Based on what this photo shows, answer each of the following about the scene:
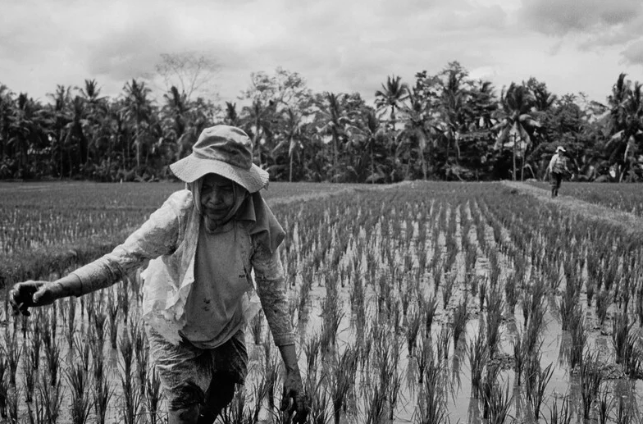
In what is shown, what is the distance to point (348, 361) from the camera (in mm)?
2475

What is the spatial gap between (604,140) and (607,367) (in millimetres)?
27824

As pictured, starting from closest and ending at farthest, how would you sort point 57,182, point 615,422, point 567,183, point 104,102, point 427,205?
point 615,422, point 427,205, point 567,183, point 57,182, point 104,102

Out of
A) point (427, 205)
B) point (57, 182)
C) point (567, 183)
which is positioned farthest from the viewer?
point (57, 182)

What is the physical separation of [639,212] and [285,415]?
9.76 meters

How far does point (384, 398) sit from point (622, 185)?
2037 centimetres

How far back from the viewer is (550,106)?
32.9 metres

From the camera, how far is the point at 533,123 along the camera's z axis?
96.8 feet

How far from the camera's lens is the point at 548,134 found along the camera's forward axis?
101 feet

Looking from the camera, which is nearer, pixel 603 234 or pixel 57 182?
pixel 603 234

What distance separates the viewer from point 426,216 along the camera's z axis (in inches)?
383

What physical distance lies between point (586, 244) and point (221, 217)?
5134mm

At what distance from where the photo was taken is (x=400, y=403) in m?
2.34

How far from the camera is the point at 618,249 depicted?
220 inches

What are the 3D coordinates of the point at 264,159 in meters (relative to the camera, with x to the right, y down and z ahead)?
(-3.15, -2.91, 33.23)

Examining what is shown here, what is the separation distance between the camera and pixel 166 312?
1.70 metres

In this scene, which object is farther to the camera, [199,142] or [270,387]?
[270,387]

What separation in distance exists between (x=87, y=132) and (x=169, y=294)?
37924 mm

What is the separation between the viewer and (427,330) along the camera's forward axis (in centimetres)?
320

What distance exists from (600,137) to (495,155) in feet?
17.0

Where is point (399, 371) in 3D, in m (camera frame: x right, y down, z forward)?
(0.36, 0.73, 2.71)

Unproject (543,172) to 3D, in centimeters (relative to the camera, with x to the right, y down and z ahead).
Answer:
(1145, -203, 3046)
